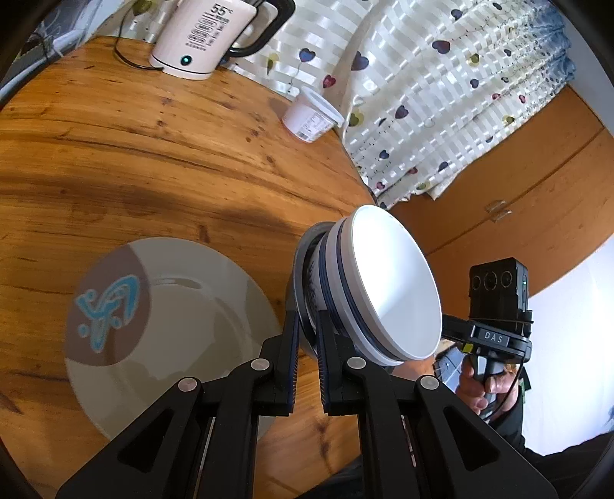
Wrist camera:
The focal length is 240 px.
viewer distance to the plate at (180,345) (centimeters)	13
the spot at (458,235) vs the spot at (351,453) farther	spot at (458,235)
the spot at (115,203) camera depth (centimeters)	15
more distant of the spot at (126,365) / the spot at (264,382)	spot at (126,365)
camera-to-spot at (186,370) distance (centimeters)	13
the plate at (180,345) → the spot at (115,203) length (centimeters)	13
